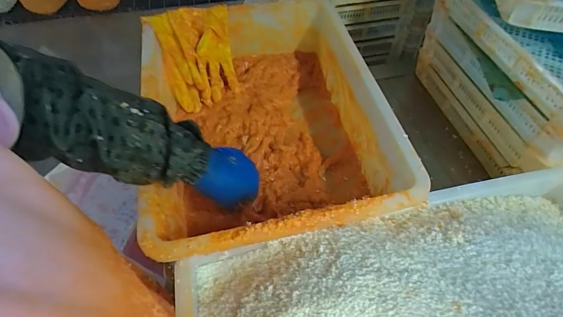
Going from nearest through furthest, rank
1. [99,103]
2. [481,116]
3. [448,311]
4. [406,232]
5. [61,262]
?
[61,262] → [448,311] → [99,103] → [406,232] → [481,116]

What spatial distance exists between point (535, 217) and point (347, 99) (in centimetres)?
38.0

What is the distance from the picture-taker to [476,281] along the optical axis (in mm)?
369

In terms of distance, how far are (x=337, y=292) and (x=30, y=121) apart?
1.218 ft

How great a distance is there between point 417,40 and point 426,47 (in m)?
0.420

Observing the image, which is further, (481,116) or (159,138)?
(481,116)

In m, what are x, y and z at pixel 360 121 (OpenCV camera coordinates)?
(0.151, -0.072, 0.648)

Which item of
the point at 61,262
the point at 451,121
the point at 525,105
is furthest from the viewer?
the point at 451,121

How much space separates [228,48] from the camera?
75.0 cm

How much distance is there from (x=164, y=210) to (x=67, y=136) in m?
0.151

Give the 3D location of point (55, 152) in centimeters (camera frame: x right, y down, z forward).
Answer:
(-24.7, -0.7, 38.8)

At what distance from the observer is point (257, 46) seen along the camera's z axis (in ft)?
2.748

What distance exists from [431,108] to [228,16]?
52.0 centimetres

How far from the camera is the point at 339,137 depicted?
735mm

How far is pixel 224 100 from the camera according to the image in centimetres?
73.2

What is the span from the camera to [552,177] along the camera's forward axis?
1.717 feet

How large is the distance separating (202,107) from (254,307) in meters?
0.460

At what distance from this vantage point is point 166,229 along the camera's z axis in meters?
0.472

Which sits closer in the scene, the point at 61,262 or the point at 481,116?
the point at 61,262

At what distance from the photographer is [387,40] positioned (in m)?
1.078

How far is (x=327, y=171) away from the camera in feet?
2.162

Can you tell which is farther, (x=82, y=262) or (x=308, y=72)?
(x=308, y=72)

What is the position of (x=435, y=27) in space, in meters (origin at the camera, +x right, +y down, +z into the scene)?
(0.356, -0.303, 0.771)
